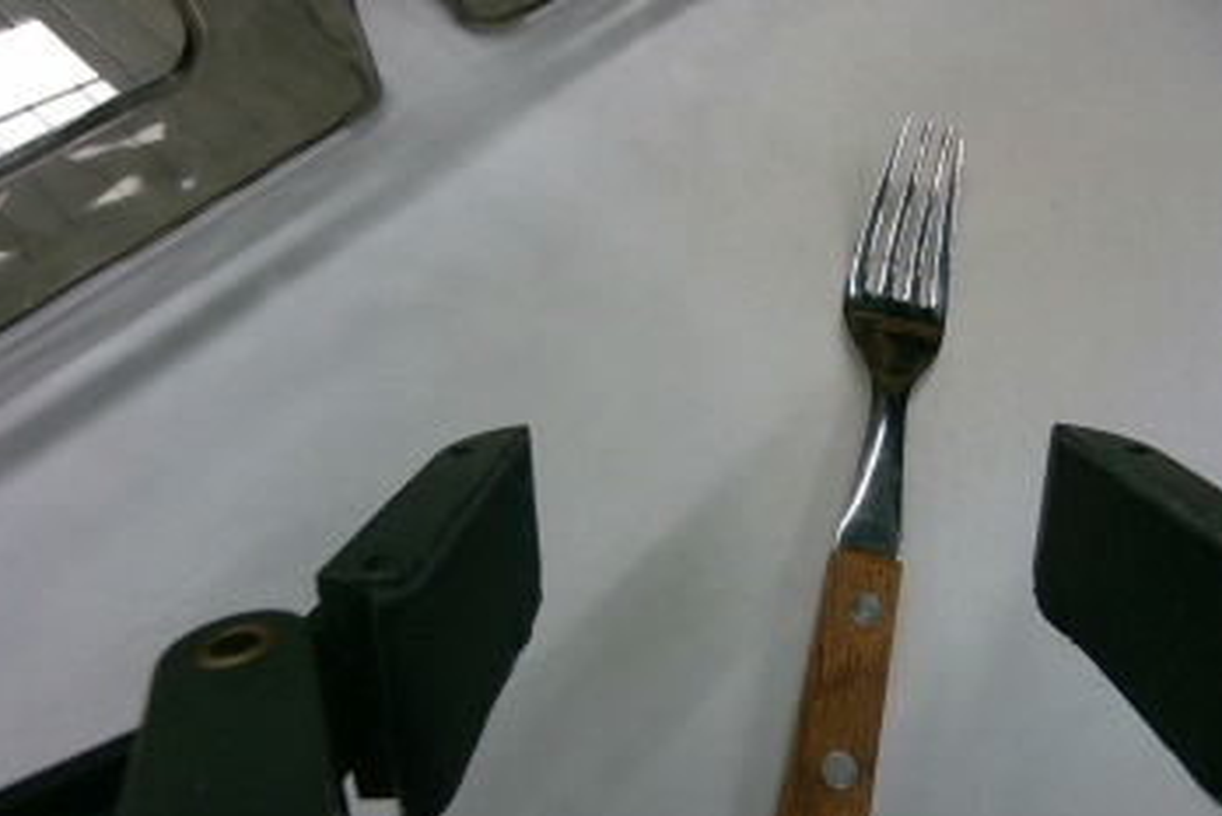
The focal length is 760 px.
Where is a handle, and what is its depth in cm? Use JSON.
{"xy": [838, 726], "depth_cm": 12.6}
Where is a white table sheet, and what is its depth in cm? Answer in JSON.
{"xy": [544, 257], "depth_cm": 16.9}
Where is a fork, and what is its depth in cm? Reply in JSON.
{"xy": [894, 302], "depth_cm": 17.4}
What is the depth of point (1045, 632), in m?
0.15
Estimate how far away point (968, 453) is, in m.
0.16
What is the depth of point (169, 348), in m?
0.15
